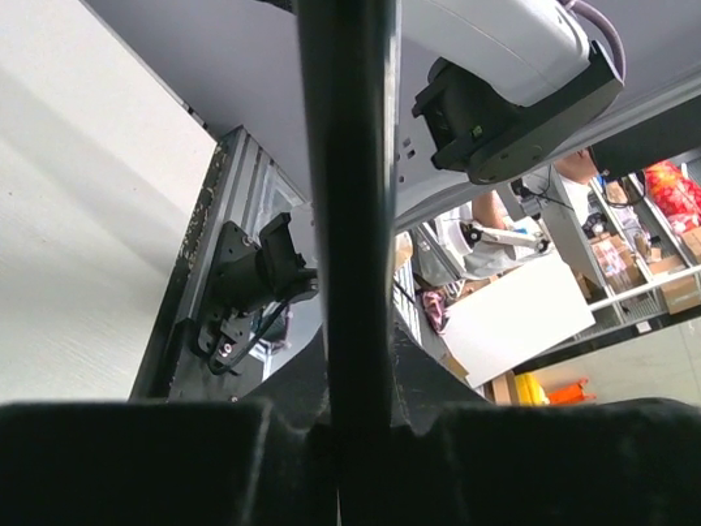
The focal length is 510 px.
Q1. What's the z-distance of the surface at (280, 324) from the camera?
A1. 67 cm

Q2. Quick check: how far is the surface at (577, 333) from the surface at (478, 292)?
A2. 103 cm

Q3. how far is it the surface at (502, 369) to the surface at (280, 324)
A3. 349 cm

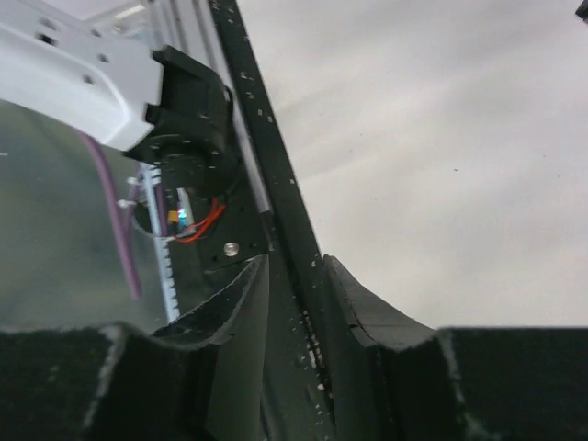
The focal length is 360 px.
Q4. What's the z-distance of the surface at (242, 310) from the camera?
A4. 9 cm

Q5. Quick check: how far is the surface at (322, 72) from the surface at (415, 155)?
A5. 15 cm

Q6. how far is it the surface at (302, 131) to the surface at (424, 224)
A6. 16 cm

